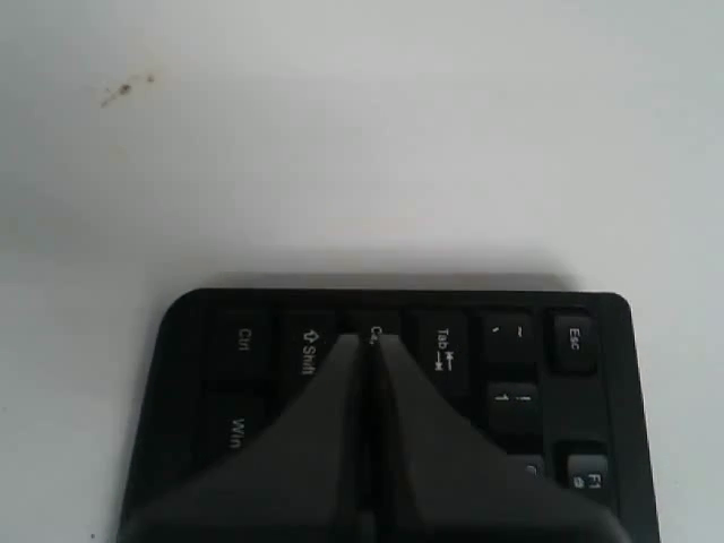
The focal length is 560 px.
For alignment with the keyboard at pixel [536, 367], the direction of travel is right.
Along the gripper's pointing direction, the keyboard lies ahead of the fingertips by 4 cm.
